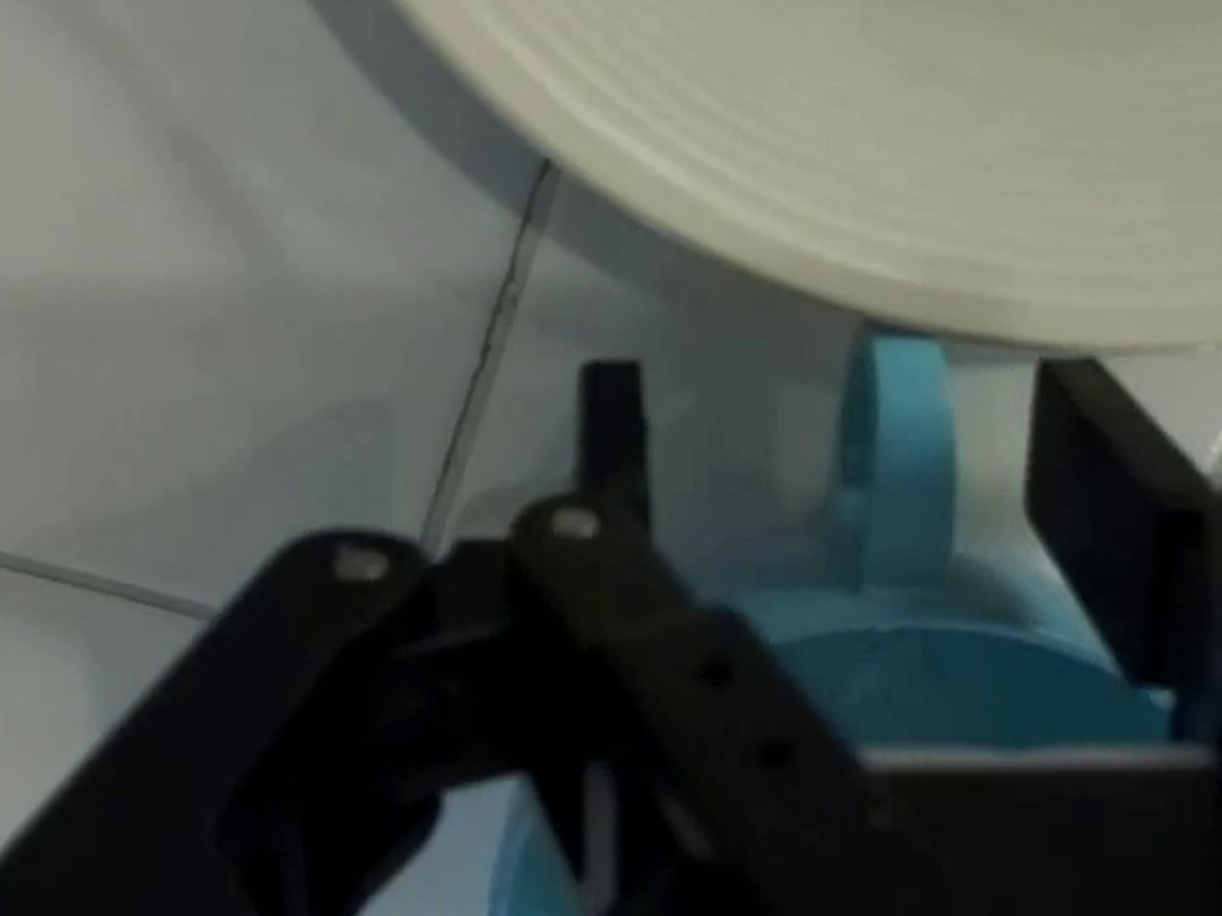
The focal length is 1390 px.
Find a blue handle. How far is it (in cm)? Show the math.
Location: (896, 479)
Edges: (893, 335), (893, 586)
Span in pixels = 586 - 335 = 251 px
Real span ~ 3.2 cm
Distance = focal length * real span / span in pixels = 1390 * 3.2 / 251 = 17.7 cm
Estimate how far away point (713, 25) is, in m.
0.171
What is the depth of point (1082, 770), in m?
0.096
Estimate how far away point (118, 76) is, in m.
0.189
